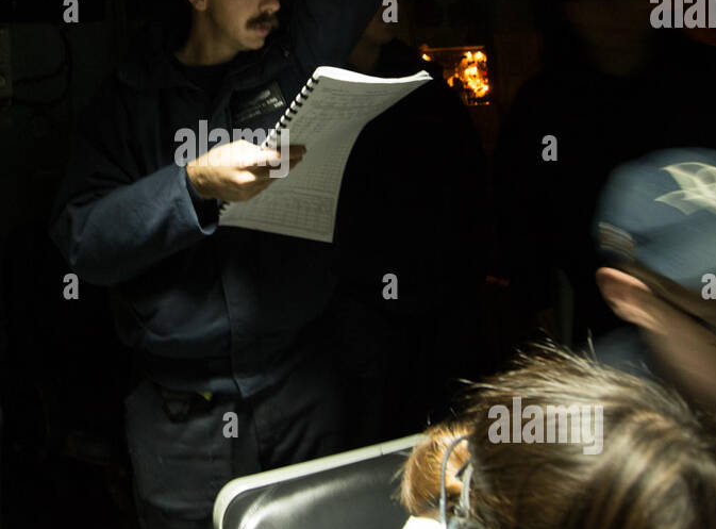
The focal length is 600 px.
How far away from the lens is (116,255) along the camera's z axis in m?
1.25

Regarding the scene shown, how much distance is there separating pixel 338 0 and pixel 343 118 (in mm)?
310

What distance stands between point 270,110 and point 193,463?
879 mm

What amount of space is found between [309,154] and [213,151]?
205mm

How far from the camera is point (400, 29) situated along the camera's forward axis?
2929 mm

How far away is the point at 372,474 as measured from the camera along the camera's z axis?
1294 millimetres

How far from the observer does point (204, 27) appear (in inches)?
57.4

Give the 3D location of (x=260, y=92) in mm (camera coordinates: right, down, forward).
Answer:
(-236, -411, 1379)

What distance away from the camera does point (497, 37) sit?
3130mm

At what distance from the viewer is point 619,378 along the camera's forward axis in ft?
3.78

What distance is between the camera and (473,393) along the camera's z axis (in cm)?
211

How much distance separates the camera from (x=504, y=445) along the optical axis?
96 centimetres

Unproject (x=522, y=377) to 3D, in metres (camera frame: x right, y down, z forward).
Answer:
(0.27, 0.19, 1.18)

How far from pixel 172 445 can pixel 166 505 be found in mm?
151

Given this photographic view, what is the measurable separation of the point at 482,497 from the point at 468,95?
8.40 ft

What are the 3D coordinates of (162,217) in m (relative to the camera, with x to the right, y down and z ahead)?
(-0.41, -0.10, 1.20)

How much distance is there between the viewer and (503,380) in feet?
3.82

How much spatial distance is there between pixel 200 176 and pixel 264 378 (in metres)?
0.54
